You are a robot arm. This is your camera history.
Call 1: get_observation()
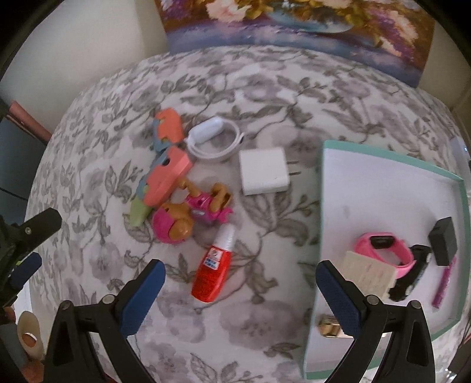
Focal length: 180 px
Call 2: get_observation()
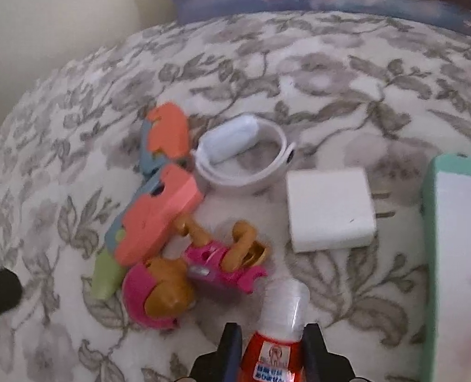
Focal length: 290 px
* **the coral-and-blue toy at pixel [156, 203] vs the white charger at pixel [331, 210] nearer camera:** white charger
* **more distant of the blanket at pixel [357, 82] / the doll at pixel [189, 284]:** blanket
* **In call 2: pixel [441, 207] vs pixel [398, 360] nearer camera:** pixel [398, 360]
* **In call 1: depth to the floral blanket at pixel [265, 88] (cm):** 21.6
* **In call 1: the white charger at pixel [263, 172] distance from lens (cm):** 15.7
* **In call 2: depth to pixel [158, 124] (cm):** 21.9
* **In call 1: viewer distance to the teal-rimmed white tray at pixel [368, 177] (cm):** 16.2
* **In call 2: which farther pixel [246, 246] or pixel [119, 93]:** pixel [119, 93]
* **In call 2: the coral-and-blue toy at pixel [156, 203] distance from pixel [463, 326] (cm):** 19.0
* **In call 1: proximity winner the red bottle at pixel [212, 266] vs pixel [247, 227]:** red bottle at pixel [212, 266]
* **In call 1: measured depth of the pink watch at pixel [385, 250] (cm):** 14.0
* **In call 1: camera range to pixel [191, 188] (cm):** 16.2
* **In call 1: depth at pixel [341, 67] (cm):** 21.6
